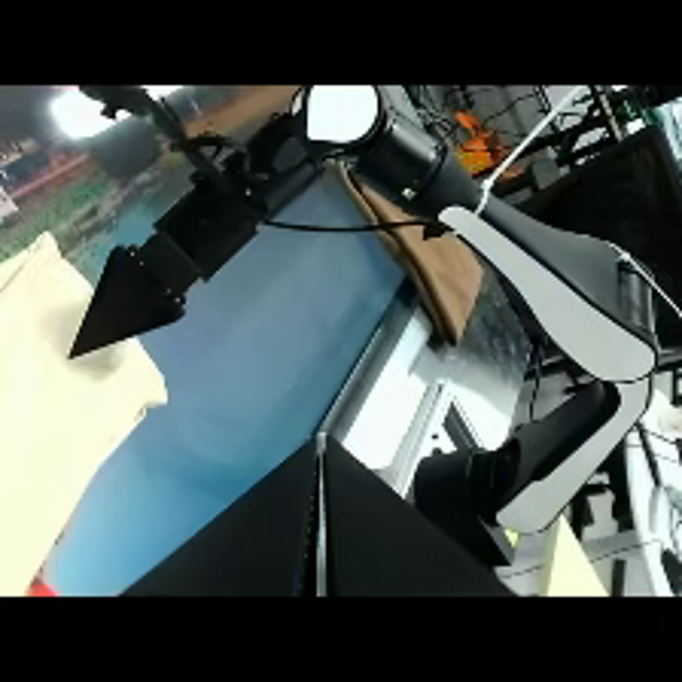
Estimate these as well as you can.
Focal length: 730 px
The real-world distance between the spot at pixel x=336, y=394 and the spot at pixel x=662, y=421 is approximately 1397mm.
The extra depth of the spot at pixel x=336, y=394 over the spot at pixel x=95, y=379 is 257mm.
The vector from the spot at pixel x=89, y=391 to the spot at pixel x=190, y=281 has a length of 120mm.
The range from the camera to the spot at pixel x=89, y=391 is 539mm.
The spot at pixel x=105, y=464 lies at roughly 541mm from the camera.
